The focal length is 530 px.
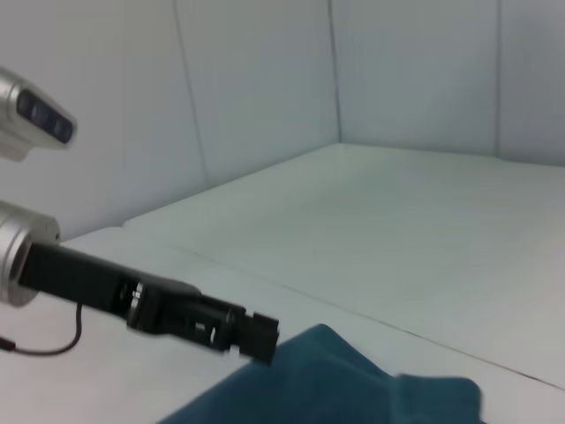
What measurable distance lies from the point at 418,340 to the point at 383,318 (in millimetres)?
51

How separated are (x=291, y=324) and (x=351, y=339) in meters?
0.069

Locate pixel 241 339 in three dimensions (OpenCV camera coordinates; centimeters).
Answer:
(-3.2, 8.6, 36.6)

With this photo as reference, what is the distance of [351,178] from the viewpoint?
1.020 metres

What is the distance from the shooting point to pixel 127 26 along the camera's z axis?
89.4 cm

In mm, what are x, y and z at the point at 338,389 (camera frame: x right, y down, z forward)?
(42, 146, 449)

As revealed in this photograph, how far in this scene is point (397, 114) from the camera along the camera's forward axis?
3.747ft

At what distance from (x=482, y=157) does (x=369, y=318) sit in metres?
0.610

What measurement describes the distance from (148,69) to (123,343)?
53.9 centimetres

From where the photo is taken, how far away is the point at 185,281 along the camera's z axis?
27.27 inches

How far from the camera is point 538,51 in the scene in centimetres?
89.9

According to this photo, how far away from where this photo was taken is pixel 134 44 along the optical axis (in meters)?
0.909

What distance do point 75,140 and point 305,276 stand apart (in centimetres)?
47.5

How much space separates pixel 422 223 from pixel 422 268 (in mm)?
146

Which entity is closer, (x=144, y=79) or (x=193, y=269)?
(x=193, y=269)

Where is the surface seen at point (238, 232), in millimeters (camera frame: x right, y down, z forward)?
(-76, 29, 830)

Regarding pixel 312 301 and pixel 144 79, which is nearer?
pixel 312 301

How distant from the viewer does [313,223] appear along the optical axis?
0.828m

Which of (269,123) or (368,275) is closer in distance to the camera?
(368,275)

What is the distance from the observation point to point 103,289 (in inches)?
14.04

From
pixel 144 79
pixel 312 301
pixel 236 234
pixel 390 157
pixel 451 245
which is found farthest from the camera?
pixel 390 157

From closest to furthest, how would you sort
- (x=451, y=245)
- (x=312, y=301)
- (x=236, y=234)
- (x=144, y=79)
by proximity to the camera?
(x=312, y=301)
(x=451, y=245)
(x=236, y=234)
(x=144, y=79)

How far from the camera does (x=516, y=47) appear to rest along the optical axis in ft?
3.023
